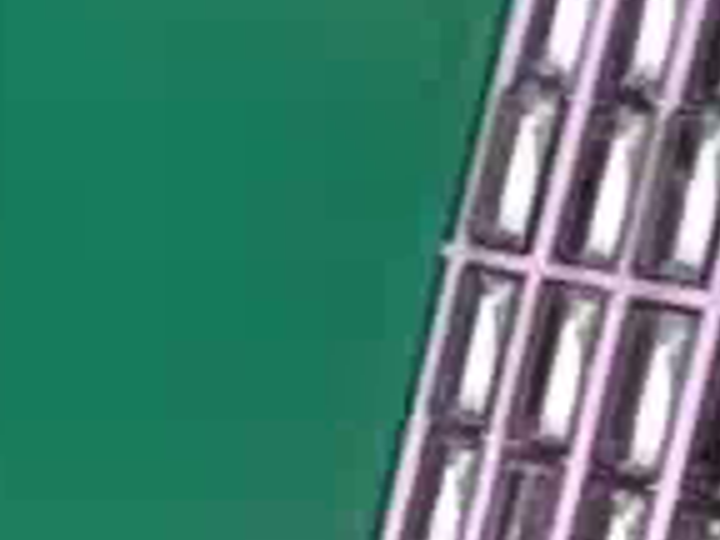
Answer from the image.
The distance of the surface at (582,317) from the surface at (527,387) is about 4.2 centimeters.
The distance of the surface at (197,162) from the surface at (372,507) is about 19.7 centimeters.
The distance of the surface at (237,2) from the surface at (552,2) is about 17.8 centimeters.
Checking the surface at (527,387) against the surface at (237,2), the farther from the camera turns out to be the surface at (527,387).
